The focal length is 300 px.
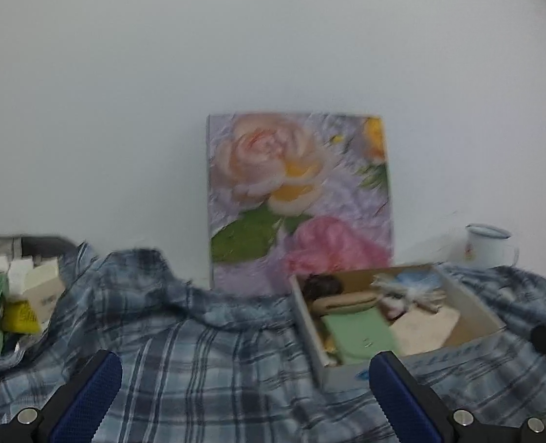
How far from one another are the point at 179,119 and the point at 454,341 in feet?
1.750

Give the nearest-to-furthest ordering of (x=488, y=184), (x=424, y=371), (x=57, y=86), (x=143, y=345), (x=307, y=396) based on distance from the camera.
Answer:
(x=307, y=396), (x=424, y=371), (x=143, y=345), (x=57, y=86), (x=488, y=184)

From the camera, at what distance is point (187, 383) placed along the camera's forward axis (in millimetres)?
238

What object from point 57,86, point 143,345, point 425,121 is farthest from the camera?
point 425,121

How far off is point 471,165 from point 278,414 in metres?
0.672

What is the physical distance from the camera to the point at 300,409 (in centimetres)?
20.9

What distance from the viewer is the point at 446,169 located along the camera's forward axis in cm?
58.3

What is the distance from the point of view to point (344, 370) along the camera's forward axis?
23.7 cm

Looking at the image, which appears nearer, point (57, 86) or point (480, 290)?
point (480, 290)

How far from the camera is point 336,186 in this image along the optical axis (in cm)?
47.3

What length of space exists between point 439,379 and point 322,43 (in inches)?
22.24

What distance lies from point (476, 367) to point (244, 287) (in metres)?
0.343

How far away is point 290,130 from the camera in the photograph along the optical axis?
47.6 cm

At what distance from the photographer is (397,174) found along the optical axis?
567mm

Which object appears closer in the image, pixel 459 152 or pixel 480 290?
pixel 480 290

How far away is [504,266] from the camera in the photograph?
465 mm

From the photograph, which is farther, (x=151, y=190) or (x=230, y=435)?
(x=151, y=190)

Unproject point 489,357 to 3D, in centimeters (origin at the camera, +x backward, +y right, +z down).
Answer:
(-26.4, 26.8, 14.9)

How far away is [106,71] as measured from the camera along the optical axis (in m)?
0.441

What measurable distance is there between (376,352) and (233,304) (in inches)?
7.75

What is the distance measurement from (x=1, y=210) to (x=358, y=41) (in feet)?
2.660

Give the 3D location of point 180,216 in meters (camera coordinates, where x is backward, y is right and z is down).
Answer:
(-0.518, -0.164, -0.011)

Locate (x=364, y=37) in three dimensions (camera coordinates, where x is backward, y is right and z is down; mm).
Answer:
(-504, 188, -377)
